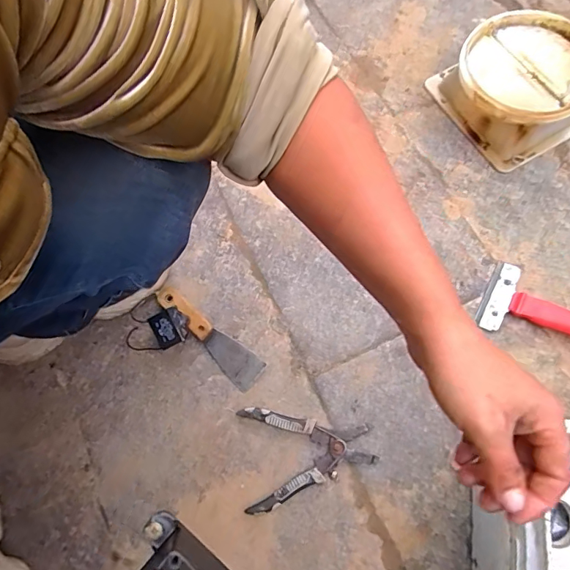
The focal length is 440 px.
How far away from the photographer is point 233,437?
1.851 ft

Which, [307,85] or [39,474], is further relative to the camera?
[39,474]

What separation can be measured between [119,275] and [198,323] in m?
0.28

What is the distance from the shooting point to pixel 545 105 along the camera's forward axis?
2.013ft

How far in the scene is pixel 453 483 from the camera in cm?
53.7

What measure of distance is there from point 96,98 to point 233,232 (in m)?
0.44

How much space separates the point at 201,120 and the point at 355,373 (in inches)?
16.26

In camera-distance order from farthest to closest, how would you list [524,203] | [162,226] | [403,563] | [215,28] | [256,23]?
[524,203] → [403,563] → [162,226] → [256,23] → [215,28]

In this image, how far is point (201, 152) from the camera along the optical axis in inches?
10.78

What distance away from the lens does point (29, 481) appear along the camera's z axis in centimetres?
56.5

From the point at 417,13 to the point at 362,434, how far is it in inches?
27.26

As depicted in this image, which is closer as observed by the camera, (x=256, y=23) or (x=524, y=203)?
(x=256, y=23)

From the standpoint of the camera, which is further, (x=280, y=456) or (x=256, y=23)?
(x=280, y=456)

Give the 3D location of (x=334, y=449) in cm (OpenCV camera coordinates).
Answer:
(6.1, 20.2, 54.6)

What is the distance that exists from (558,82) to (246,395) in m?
0.63

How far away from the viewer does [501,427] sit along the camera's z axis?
25.3cm

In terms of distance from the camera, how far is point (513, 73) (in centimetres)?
63.3

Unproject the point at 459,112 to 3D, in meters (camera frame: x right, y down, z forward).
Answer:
(0.274, -0.271, 0.693)

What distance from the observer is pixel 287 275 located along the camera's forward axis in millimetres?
625

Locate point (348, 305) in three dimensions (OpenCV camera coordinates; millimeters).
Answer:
(87, 29, 608)

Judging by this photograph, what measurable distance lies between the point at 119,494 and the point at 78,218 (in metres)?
0.41

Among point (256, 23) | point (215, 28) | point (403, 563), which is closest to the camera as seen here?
point (215, 28)

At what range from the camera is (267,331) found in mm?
604
